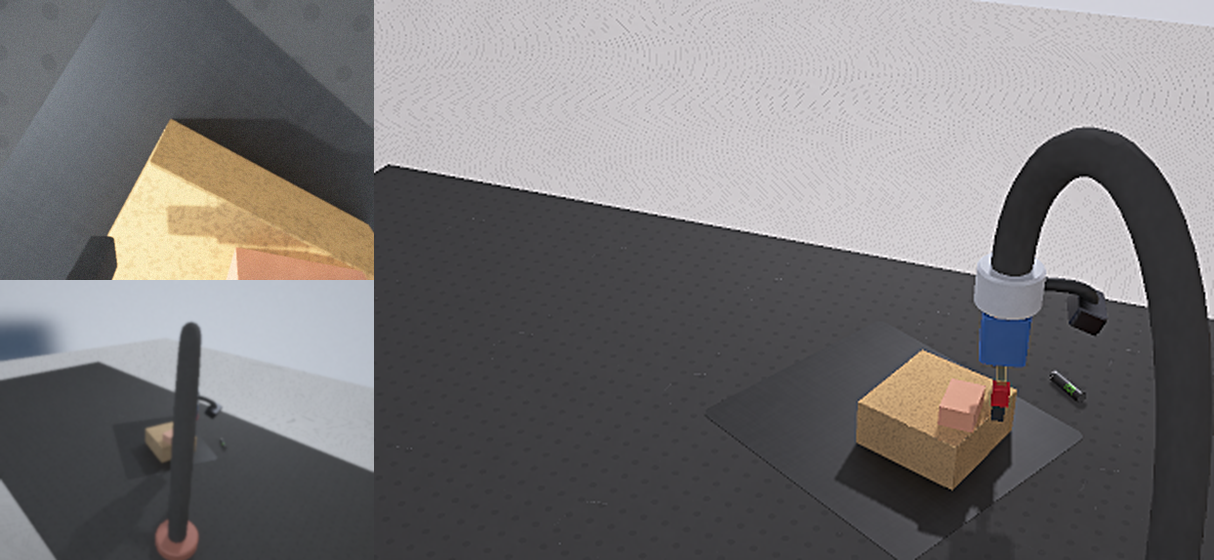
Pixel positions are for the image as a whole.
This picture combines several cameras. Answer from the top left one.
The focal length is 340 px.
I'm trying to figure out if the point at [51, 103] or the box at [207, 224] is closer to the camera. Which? box at [207, 224]
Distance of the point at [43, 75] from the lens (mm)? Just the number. 176
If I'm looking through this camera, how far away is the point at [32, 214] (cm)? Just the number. 20.5
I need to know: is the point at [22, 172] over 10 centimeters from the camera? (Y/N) Y.
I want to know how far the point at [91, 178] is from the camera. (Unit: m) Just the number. 0.193
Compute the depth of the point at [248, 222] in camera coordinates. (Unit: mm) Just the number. 128
